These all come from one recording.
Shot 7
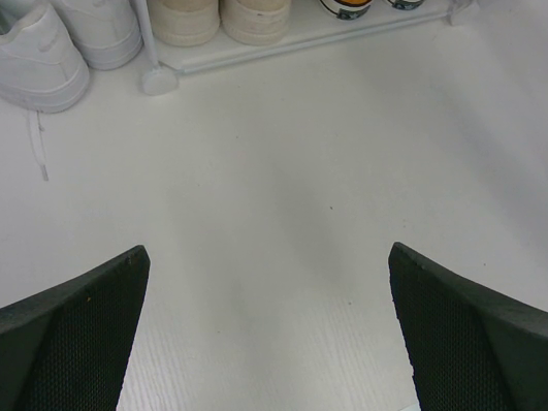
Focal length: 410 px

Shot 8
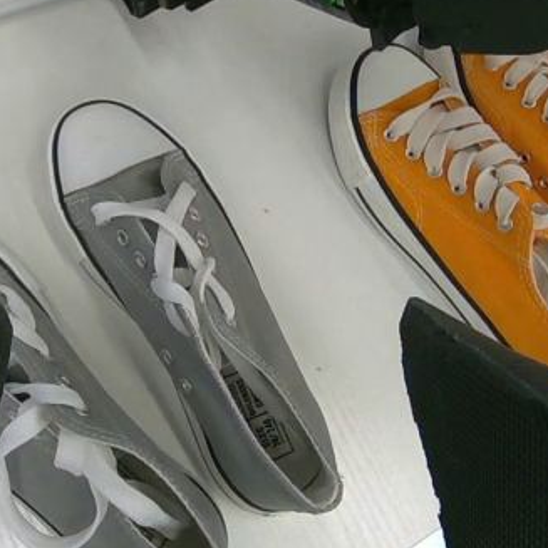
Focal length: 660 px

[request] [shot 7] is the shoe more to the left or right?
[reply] left
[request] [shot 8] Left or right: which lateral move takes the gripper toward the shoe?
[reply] right
